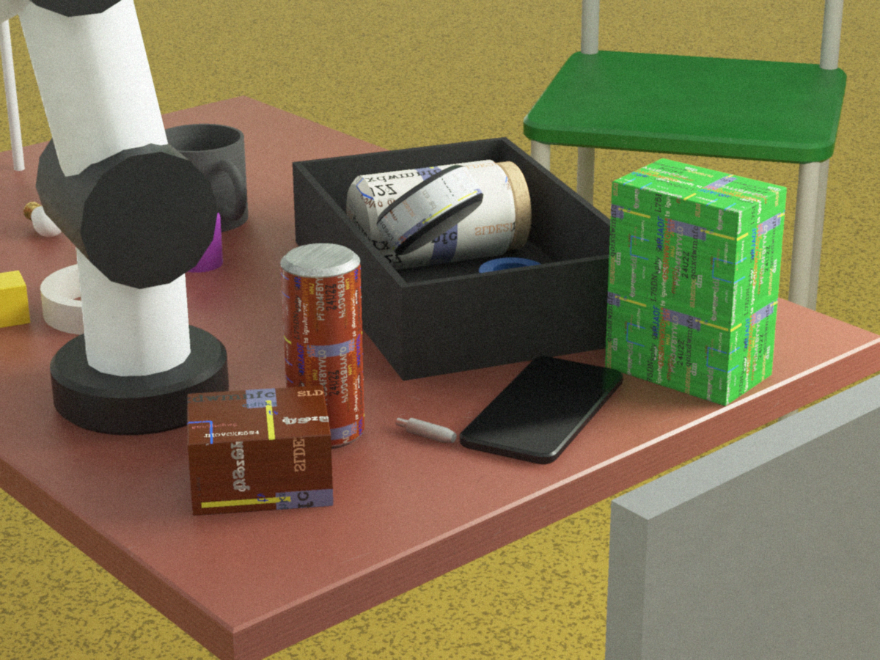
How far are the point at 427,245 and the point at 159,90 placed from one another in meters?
2.926

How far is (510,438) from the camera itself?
119.3cm

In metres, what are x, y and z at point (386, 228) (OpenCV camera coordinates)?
(-0.042, -0.080, 1.375)

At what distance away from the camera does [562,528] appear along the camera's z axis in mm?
2357

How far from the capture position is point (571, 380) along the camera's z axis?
1274 millimetres

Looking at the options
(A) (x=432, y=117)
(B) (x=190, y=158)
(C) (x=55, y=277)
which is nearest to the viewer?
(C) (x=55, y=277)

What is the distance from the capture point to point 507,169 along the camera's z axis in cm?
148.3

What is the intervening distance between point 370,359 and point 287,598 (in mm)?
330

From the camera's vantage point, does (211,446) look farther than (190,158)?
No

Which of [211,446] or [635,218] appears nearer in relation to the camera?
[211,446]

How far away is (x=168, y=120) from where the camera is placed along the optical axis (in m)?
1.881

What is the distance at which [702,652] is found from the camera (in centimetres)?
73.5

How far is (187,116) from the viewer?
6.217 ft

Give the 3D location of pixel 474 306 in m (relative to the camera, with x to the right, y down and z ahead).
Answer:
(0.026, -0.017, 1.291)

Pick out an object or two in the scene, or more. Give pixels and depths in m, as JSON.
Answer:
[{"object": "bulb", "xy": [40, 220], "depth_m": 1.550}]

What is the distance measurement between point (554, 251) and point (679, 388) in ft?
0.842

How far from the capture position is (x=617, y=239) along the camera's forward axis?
1.266 metres

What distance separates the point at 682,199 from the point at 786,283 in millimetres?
1962
